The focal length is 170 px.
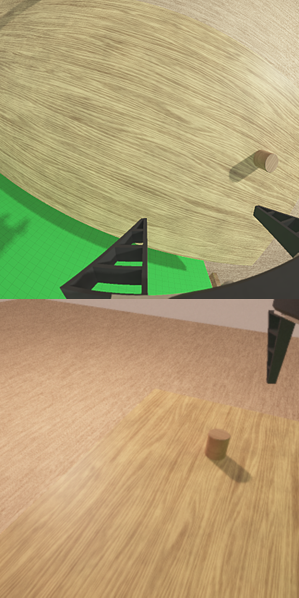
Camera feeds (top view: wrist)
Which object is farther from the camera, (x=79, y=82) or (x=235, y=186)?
(x=235, y=186)

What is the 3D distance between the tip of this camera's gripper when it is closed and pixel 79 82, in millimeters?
308

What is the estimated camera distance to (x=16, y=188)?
0.570m

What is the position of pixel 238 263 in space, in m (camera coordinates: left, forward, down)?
(-0.266, 0.365, 0.336)

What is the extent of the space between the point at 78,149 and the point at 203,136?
0.242 meters

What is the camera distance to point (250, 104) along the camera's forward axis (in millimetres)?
289

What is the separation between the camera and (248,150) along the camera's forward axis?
306 millimetres

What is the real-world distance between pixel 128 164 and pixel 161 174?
66 millimetres

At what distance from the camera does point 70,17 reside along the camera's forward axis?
0.844 feet

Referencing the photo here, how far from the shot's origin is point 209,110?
0.293 metres

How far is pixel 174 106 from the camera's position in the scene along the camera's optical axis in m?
0.293

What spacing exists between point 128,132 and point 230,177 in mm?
226

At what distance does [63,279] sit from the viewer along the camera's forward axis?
329 millimetres

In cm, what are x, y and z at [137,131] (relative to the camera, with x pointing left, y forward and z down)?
(2.2, 30.2, -3.2)

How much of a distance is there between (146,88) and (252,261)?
0.568m

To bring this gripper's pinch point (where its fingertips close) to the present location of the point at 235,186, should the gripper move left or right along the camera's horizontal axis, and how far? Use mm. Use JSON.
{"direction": "right", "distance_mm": 142}

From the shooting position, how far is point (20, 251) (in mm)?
329

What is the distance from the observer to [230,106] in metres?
0.291

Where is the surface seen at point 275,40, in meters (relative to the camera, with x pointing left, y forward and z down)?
(-1.010, 0.853, -0.866)

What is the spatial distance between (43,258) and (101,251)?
0.214 meters

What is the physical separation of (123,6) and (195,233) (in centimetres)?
52.3

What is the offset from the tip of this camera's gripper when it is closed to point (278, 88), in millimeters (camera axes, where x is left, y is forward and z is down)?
(-251, 171, -186)
